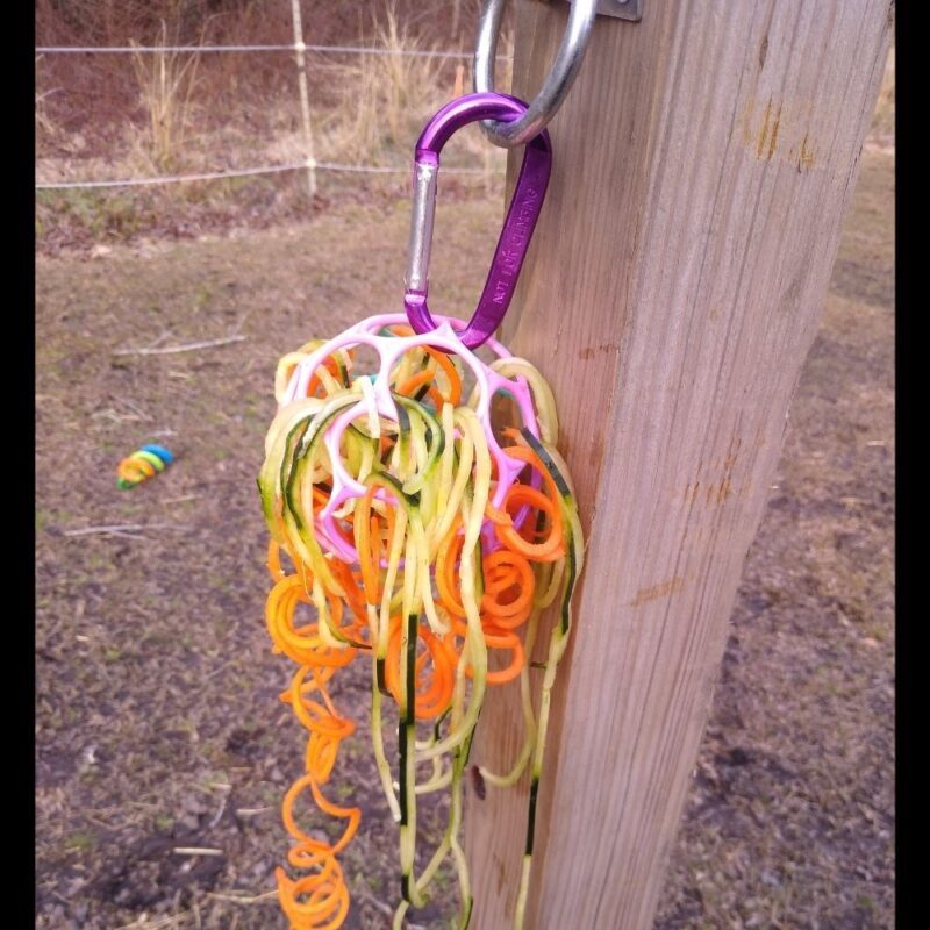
To grasp the purple carabiner at <510, 223>, what opening width is needed?
39 millimetres
Please tell me how long the purple carabiner at <510, 223> is.
78 millimetres
